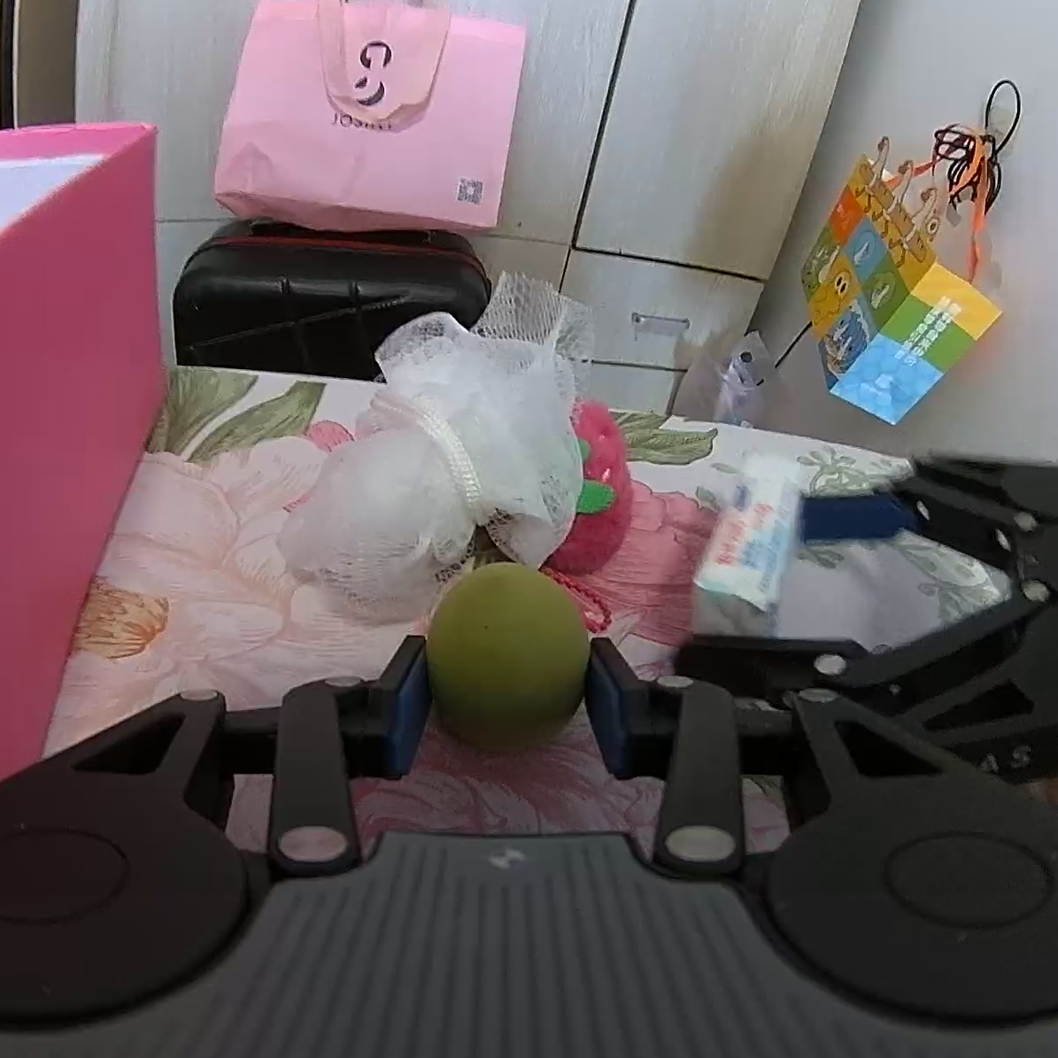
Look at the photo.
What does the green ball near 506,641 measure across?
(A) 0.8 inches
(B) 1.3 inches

B

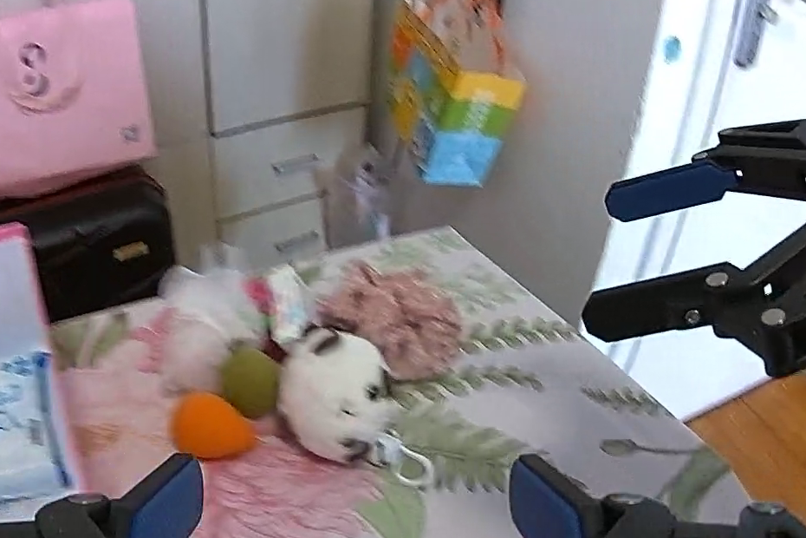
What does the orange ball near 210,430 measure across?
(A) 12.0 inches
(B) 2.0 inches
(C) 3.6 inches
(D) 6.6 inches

B

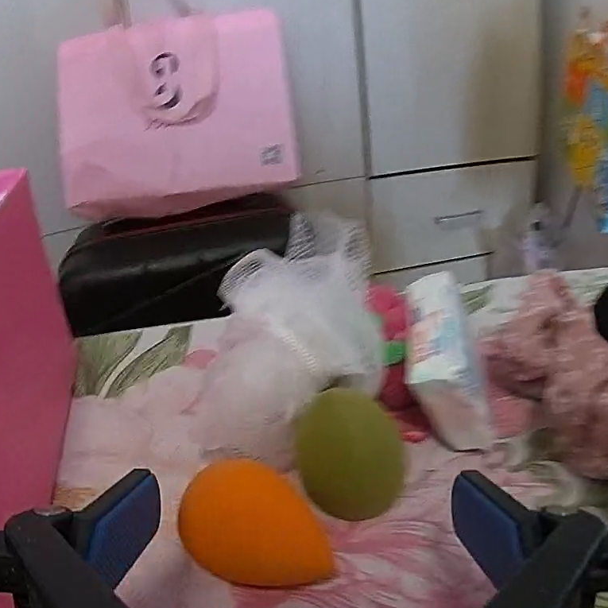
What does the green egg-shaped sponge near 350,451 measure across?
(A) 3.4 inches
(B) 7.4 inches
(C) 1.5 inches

C

